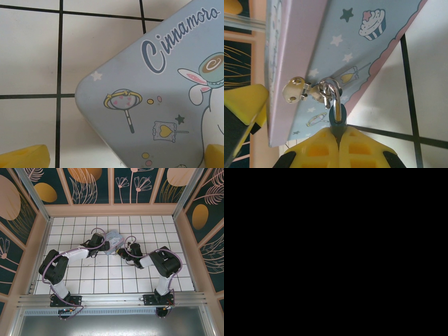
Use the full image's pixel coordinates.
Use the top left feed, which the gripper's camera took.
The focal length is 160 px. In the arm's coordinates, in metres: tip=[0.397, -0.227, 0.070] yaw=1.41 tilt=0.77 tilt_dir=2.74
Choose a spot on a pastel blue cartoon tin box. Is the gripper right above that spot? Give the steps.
Pastel blue cartoon tin box: at (164, 98)
Where the gripper would land: (126, 152)
Error right in the image ≈ 0.020 m
Error up in the image ≈ 0.032 m
Image right, in the arm's axes = (cos(yaw), sin(yaw)) = (cos(1.41), sin(1.41)) = (0.160, 0.987)
Image up, in the arm's axes = (-sin(yaw), cos(yaw)) = (-0.987, 0.160)
Move = error right × image right + error up × image up = 0.020 × (0.160, 0.987) + 0.032 × (-0.987, 0.160) = (-0.028, 0.025) m
Goal = tip + move = (0.397, -0.227) + (-0.028, 0.025) = (0.369, -0.202) m
Length of the move = √((-0.028)² + 0.025²) = 0.038 m
Lined up (within 0.02 m)? 0.038 ≥ 0.02, so no
